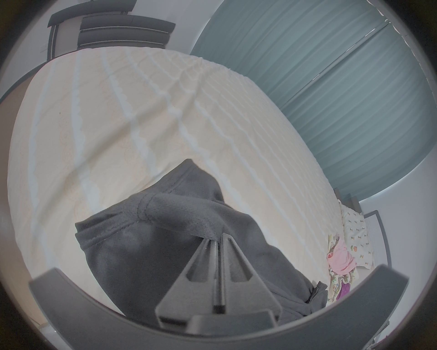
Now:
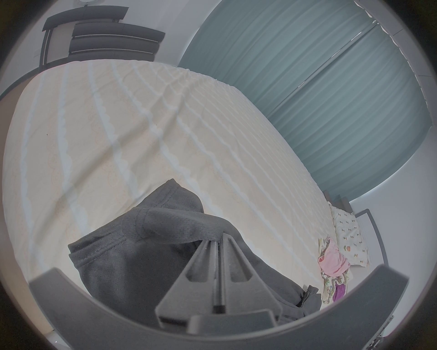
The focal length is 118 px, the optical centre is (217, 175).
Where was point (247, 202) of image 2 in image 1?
[264, 189]
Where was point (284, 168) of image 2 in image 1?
[297, 161]
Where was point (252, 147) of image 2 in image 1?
[267, 136]
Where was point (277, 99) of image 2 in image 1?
[290, 92]
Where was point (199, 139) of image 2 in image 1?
[217, 123]
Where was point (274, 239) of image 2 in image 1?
[289, 229]
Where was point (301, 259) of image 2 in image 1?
[312, 253]
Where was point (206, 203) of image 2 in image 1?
[225, 185]
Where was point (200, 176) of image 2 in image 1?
[219, 158]
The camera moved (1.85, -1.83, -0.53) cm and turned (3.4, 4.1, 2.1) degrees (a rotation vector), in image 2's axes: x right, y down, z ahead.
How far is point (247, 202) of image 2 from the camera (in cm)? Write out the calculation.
Same point in image 1: (264, 189)
Lens distortion: small
Without the rotation = (264, 189) rotated by (-3.4, -4.1, -2.1) degrees = (255, 194)
Disparity in x = 255 - 247 = 8 px, too small to triangulate
Estimated depth: about 24.9 cm
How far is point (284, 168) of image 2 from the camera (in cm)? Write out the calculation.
Same point in image 1: (297, 161)
Lens distortion: too large to triangulate
Estimated depth: about 52.4 cm
